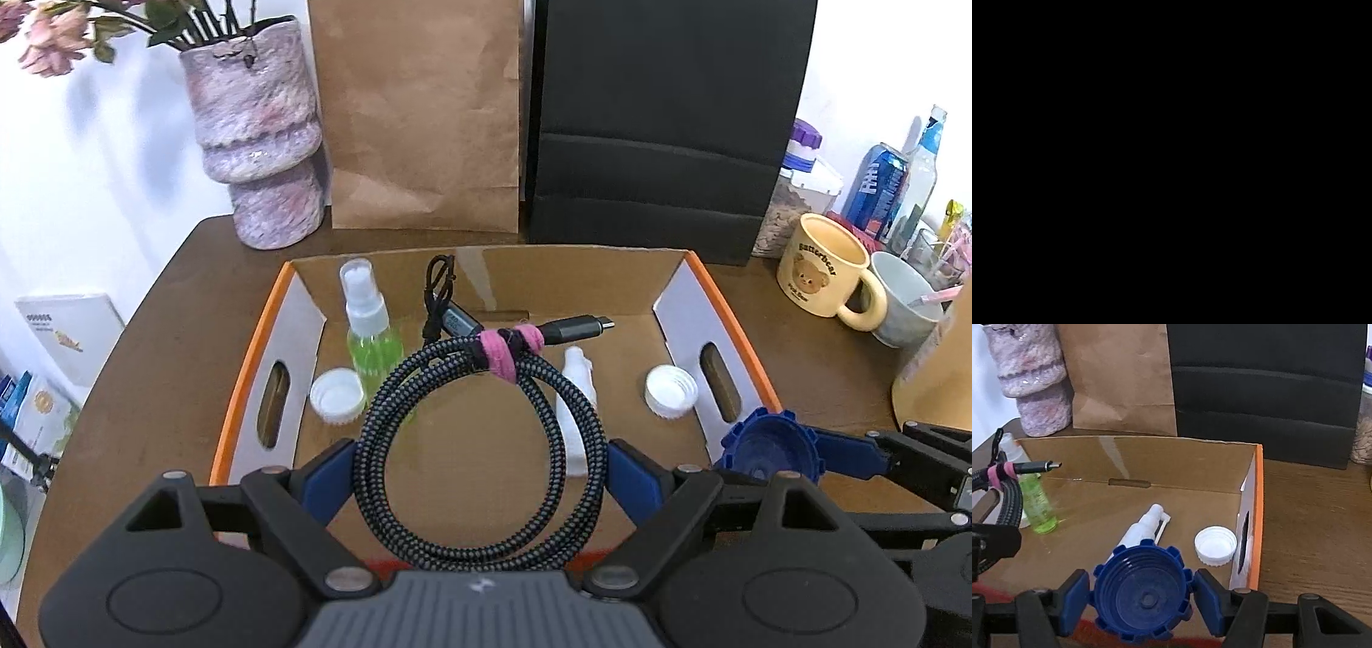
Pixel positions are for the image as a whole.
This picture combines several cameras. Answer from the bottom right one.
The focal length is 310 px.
Input: Am I right that the white bottle at (1143, 527) is closer to the camera than the blue ribbed cap at (1141, 599), or not?
Output: No
Input: Next: point (1064, 336) or point (1111, 516), which is closer to the camera? Tell me briefly.
Output: Point (1111, 516), I think.
Input: Depth to point (1285, 358), please. Measure in cm. Answer in a sentence.
Output: That's 34.3 cm.
Input: How much further from the camera does point (1001, 407) appear to be than point (1127, 443)? Measure in cm. Tell me briefly.
Output: Roughly 32.2 cm.
Input: checking depth order, point (1158, 523) or point (1031, 455) nearer the camera? Answer in a sentence.
Output: Point (1158, 523) is the nearer one.
Input: What distance separates point (1158, 523) from the blue ribbed cap at (1141, 599)? Measure in cm. Answer in a sentence.
Output: It comes to 20.1 cm.
